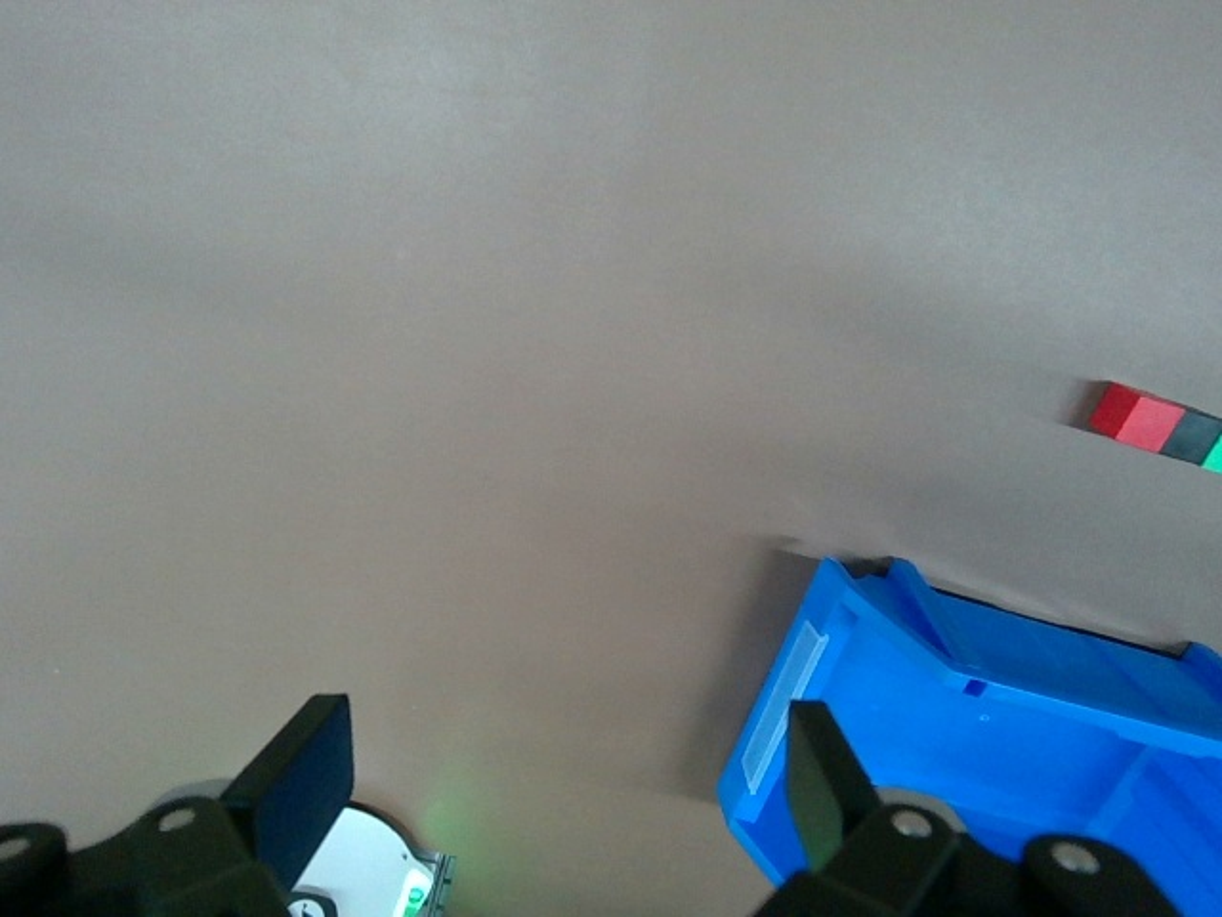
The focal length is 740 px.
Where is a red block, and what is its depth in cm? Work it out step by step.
Pixel: (1131, 415)
Edges: (1127, 444), (1145, 394)
Size in pixels = √((1145 - 1127)² + (444 - 394)²) = 53 px
Physical size ≈ 3.5 cm
Distance from the camera = focal length · physical size / size in pixels = 740 · 3.5 / 53 = 48.9 cm
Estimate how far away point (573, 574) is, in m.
0.583
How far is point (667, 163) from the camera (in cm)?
47.5
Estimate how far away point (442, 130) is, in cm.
47.4
